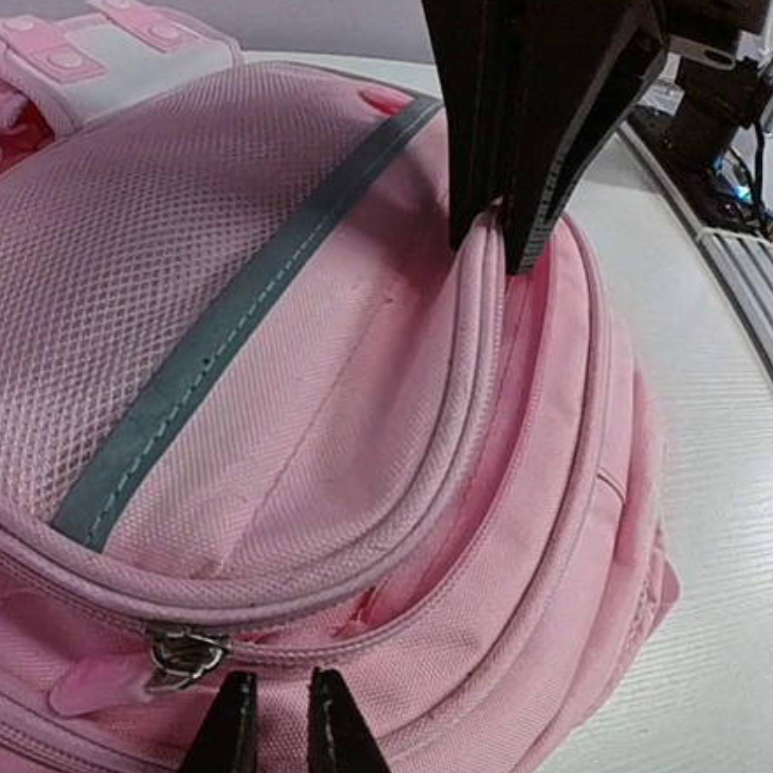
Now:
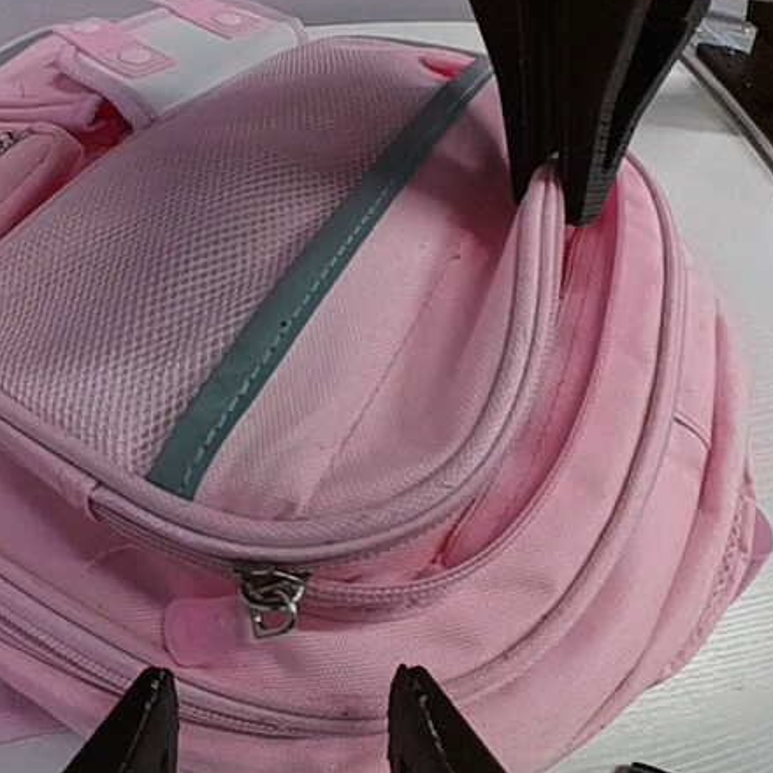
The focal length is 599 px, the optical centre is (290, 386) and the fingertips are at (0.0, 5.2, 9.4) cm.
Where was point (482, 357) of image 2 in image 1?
[418, 410]
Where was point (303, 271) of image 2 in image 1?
[229, 305]
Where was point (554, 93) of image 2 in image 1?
[509, 139]
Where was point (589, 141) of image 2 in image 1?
[537, 191]
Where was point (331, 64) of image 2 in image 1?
[268, 88]
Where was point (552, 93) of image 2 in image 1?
[507, 139]
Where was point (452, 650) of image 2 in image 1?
[374, 710]
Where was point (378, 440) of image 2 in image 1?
[304, 493]
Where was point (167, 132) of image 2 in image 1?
[92, 143]
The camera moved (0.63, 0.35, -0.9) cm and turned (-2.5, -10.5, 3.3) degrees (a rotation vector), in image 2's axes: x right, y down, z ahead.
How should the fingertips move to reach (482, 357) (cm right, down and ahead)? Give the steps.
Same point in image 1: (418, 410)
Lens distortion: small
Corrected for the turn = (418, 410) rotated by (2.5, 10.5, -3.3) degrees = (539, 373)
Disparity in x = 539 - 482 = 57 px
Pixels from centre = 539 - 290 = 249 px
Depth = (focal length * move right - pixels from centre * move ahead) / disparity = (599 * 0.63 - 249 * (-0.9)) / 57 = (377.37 - (-224.1)) / 57 = 601.47 / 57 = 10.6 cm
Right of the camera = (x - centre x) * depth / focal length = (482 - 290) * 10.6 / 599 = 3.4 cm
Down from the camera = (y - centre y) * depth / focal length = (357 - 386) * 10.6 / 599 = -0.5 cm
From the fingertips = (right, down, depth) - fingertips = (3.4, -0.5, 10.6) - (0.0, 5.2, 9.4) = (3.4, -5.7, 1.2) cm
Between the fingers? no
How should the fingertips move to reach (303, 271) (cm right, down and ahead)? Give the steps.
Same point in image 1: (229, 305)
Lens distortion: small
Corrected for the turn = (229, 305) rotated by (2.5, 10.5, -3.3) degrees = (334, 279)
Disparity in x = 334 - 303 = 31 px
Pixels from centre = 334 - 290 = 44 px
Depth = (focal length * move right - pixels from centre * move ahead) / disparity = (599 * 0.63 - 44 * (-0.9)) / 31 = (377.37 - (-39.6)) / 31 = 416.97 / 31 = 13.5 cm
Right of the camera = (x - centre x) * depth / focal length = (303 - 290) * 13.5 / 599 = 0.3 cm
Down from the camera = (y - centre y) * depth / focal length = (271 - 386) * 13.5 / 599 = -2.6 cm
From the fingertips = (right, down, depth) - fingertips = (0.3, -2.6, 13.5) - (0.0, 5.2, 9.4) = (0.3, -7.8, 4.1) cm
Between the fingers? no
